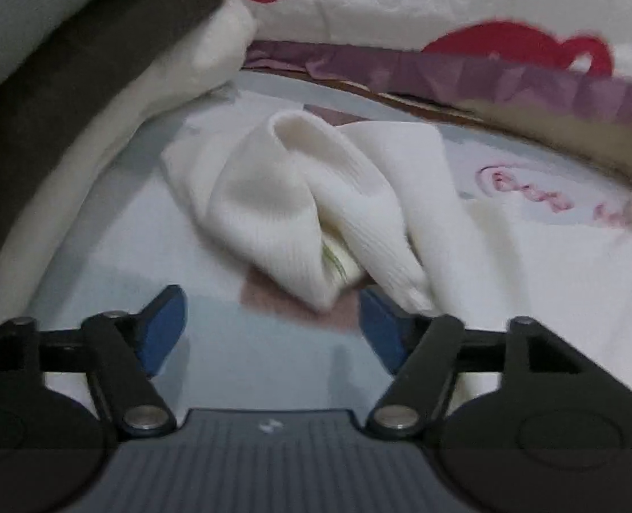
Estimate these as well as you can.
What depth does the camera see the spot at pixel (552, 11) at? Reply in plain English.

The depth is 0.292 m.

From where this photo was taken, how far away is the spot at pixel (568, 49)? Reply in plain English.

I'd estimate 0.312 m.

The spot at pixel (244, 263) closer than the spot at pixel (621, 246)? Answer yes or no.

yes

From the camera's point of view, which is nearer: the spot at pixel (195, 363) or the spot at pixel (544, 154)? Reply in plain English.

The spot at pixel (195, 363) is nearer the lens.

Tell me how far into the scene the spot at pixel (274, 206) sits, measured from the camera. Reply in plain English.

I'd say 0.186 m.

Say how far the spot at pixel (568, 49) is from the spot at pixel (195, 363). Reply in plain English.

Estimated: 0.394 m.

